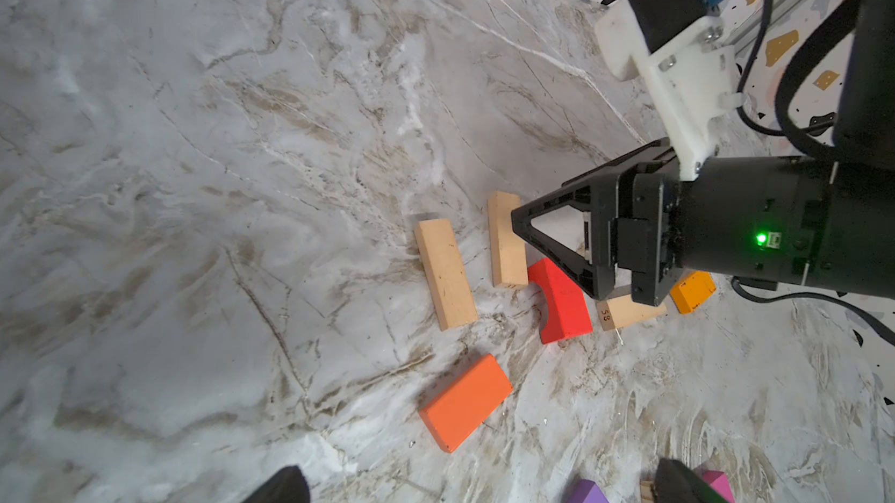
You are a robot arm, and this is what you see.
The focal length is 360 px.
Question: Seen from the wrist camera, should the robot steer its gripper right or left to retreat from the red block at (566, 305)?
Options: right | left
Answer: left

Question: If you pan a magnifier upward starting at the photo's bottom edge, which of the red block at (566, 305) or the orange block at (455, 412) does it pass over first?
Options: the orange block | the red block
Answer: the orange block

